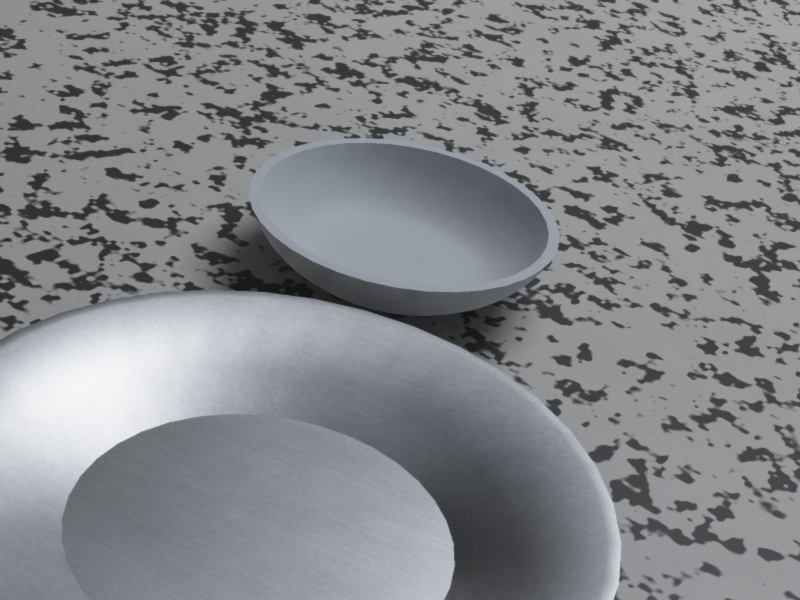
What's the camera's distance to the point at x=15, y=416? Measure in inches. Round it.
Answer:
I'd say 13 inches.
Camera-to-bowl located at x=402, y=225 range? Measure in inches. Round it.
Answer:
Close to 17 inches.
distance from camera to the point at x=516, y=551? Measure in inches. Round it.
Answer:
Approximately 12 inches.
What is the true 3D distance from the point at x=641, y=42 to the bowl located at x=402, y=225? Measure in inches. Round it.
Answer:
I get 9 inches.
